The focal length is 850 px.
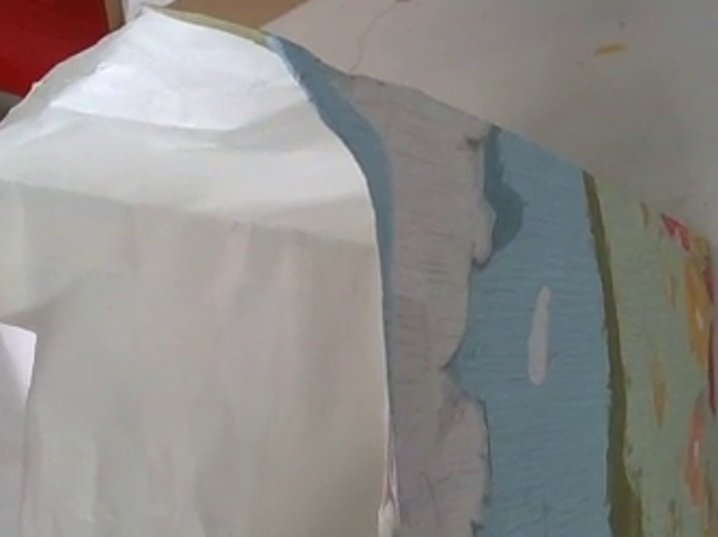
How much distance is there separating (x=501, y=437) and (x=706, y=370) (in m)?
0.186

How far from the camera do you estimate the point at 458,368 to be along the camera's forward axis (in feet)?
0.469

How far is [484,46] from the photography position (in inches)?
15.34

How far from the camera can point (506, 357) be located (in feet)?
0.526

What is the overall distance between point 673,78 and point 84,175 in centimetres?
24.7

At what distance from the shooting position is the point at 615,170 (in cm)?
35.4

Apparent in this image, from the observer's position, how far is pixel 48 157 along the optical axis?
0.581 ft

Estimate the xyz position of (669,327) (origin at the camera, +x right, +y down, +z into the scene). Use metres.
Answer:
(0.096, 0.019, 0.266)

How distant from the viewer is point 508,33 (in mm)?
385

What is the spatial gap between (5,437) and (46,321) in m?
0.031

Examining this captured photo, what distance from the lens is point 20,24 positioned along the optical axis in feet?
1.475

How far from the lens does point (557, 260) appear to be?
189mm

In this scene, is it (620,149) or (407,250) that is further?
(620,149)

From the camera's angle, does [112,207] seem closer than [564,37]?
Yes

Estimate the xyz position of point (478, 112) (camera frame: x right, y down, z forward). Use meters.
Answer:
(0.053, -0.069, 0.388)

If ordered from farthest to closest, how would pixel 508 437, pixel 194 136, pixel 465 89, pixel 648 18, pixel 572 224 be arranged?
pixel 465 89 → pixel 648 18 → pixel 572 224 → pixel 194 136 → pixel 508 437

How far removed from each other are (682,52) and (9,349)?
0.906 ft

